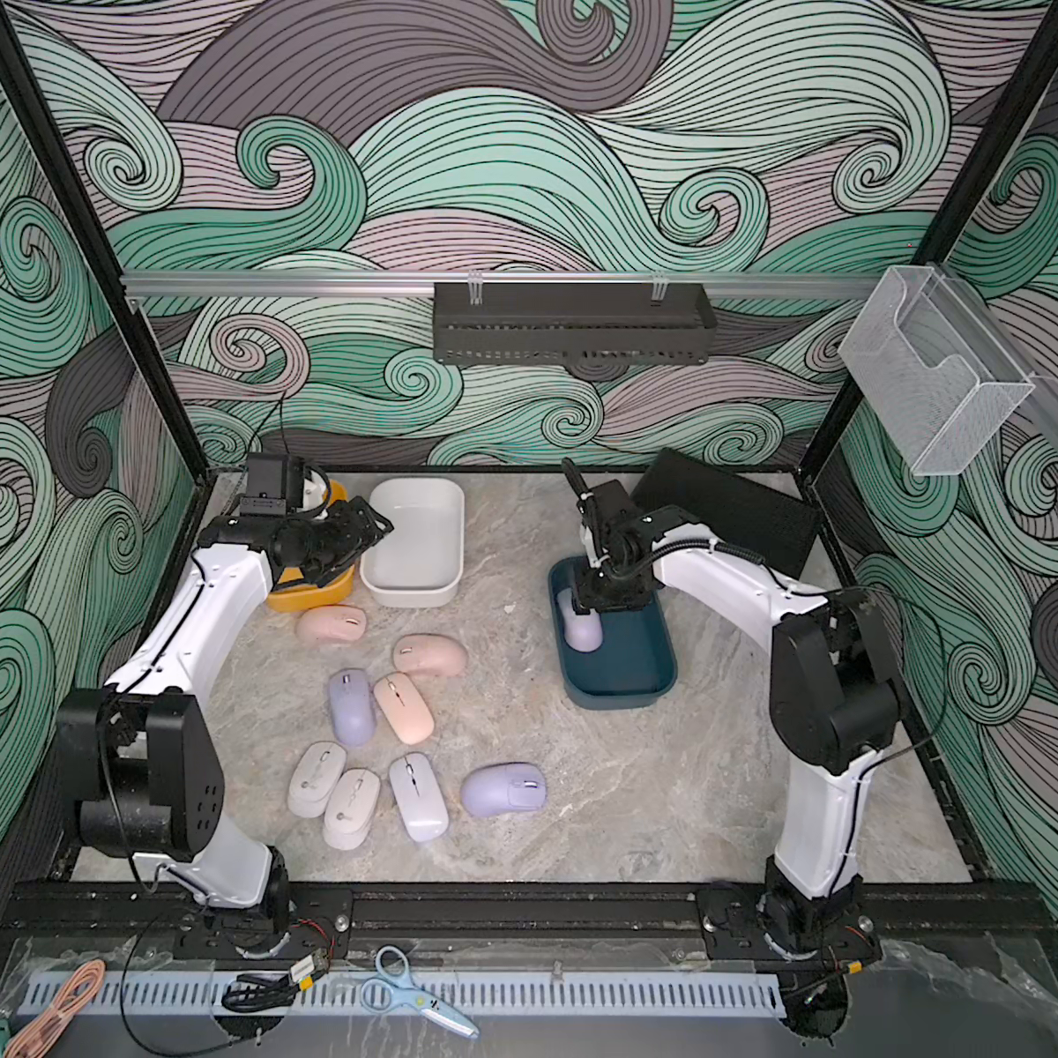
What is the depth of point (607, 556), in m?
0.742
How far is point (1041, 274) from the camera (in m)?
0.774
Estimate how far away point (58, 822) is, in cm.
86.3
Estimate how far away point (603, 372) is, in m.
1.134
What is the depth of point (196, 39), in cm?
76.3
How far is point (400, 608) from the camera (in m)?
1.033
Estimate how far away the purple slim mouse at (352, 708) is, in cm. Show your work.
Edge pixels: (352, 669), (352, 746)
Real size: about 10.5 cm
Size in pixels = 746 - 669 = 77 px
Focal length: about 640 px
Depth = focal length * real size / size in pixels = 640 * 10.5 / 77 = 87.3 cm
